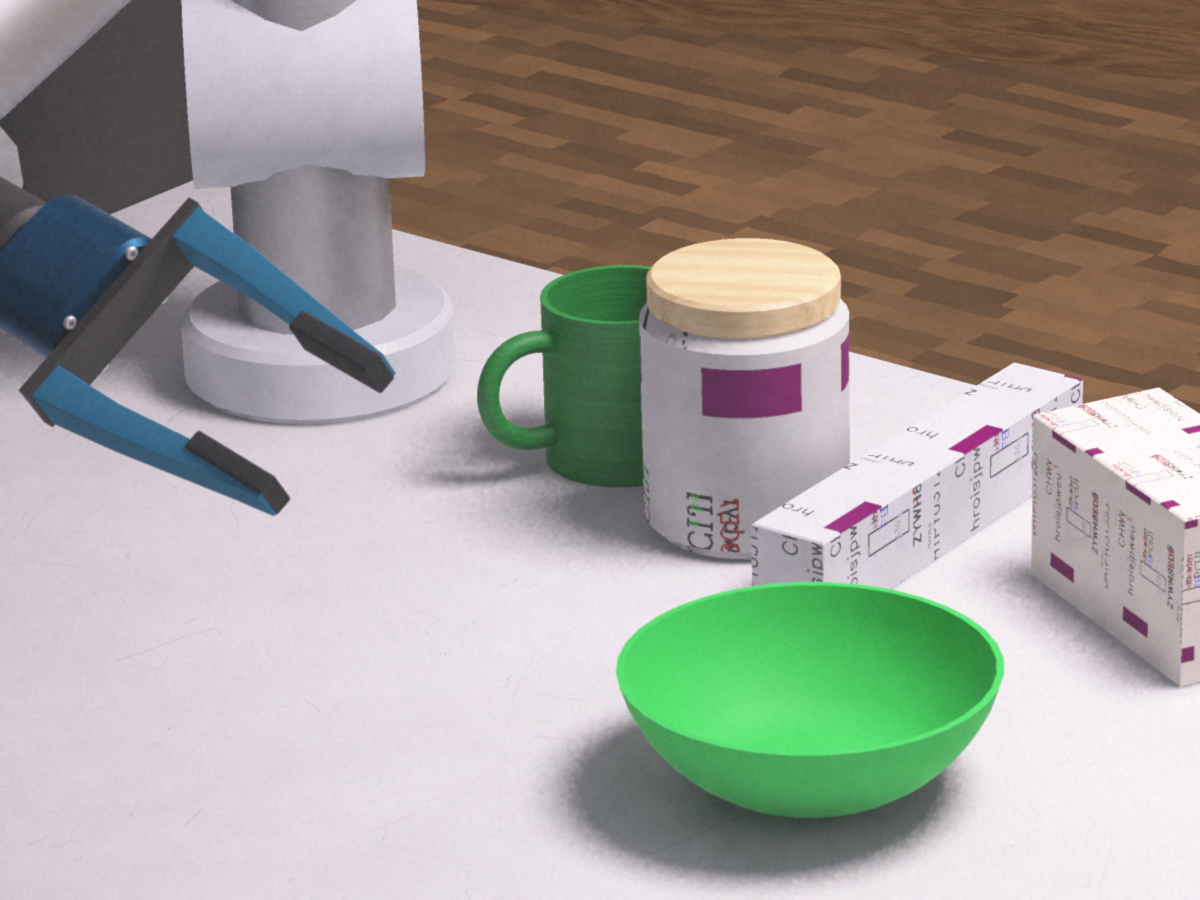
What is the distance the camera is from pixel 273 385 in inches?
79.65

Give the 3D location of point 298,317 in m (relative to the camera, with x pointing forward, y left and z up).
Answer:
(1.558, 0.106, 0.047)

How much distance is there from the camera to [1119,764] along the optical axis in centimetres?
170.4

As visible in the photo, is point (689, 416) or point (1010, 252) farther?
point (1010, 252)

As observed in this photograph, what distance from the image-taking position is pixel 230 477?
1530 mm

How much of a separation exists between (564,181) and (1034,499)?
7.838 feet

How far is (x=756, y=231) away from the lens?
4071 millimetres

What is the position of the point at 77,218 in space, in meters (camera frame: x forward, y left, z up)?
(1.607, 0.190, 0.084)

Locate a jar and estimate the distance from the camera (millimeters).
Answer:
(740,387), 1846 millimeters

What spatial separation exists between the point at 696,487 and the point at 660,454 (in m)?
0.023

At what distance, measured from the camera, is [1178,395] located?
12.105ft

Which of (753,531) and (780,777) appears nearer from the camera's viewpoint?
(780,777)

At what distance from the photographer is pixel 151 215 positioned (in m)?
2.291

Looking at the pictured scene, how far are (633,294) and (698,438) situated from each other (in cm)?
14.9

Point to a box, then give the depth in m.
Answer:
(1124, 521), 1.777 m

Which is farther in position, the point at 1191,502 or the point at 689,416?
the point at 689,416

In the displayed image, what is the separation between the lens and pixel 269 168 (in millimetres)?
2006

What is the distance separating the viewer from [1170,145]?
4251 millimetres

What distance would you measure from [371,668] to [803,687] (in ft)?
0.599
